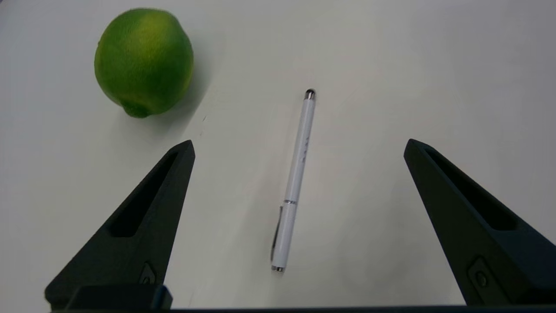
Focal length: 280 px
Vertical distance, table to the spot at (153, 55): 2.2 in
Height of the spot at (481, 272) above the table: 4.8 in
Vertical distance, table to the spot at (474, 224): 4.9 in
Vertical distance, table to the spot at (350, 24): 0.0 in
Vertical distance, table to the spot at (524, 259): 5.3 in
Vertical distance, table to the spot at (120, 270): 5.7 in
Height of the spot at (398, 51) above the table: 0.0 in
